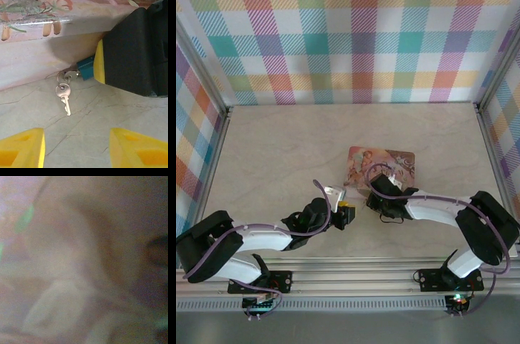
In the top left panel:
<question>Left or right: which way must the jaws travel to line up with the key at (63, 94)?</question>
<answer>Left, that's it.</answer>
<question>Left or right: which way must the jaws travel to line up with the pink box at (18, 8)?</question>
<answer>Left, that's it.</answer>
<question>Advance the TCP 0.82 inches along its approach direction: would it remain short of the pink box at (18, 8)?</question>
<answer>yes</answer>
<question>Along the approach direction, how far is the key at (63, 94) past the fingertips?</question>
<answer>Approx. 8.6 centimetres.</answer>
